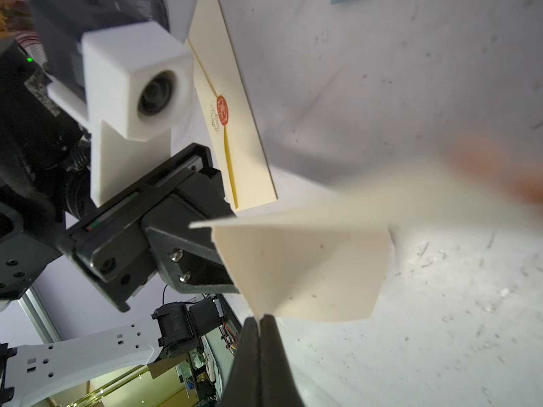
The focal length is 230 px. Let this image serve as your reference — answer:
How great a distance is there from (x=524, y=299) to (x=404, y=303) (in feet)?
0.17

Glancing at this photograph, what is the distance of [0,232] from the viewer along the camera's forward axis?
143 mm

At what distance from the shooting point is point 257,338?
8.0 centimetres

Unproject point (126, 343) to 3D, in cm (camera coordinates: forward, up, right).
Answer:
(36.9, -21.7, -24.4)

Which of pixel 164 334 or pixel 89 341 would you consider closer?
pixel 89 341

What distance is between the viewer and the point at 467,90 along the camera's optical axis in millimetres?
90

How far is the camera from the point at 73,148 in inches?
5.61

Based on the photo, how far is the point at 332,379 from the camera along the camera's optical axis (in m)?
0.22

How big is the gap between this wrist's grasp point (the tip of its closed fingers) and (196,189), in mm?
78

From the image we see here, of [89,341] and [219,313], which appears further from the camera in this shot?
[219,313]

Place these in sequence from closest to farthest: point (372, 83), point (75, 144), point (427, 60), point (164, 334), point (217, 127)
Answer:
point (427, 60), point (372, 83), point (75, 144), point (217, 127), point (164, 334)

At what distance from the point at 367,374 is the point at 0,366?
428mm

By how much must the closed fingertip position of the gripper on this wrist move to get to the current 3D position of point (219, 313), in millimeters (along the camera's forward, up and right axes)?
(398, -174, -109)

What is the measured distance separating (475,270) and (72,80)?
0.18 m

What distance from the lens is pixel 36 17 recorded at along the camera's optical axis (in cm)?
6.6

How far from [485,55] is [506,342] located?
0.349ft

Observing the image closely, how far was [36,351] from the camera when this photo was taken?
29.8 cm

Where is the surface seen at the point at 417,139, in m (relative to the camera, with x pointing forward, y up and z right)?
(0.108, 0.028, 0.066)

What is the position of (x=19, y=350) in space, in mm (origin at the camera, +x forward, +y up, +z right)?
(287, -184, -338)

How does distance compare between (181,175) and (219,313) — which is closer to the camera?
(181,175)

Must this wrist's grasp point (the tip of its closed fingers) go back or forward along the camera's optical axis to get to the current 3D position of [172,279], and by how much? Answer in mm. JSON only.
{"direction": "forward", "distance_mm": 45}

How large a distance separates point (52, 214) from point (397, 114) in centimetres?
24.1

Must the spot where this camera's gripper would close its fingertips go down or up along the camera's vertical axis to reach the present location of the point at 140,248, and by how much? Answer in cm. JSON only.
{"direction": "up", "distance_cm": 2.6}

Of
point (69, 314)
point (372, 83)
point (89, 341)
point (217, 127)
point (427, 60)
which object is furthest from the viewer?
point (69, 314)

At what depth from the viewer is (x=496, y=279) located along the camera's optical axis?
100 mm

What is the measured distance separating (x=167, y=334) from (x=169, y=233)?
394 millimetres

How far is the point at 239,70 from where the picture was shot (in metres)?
0.21
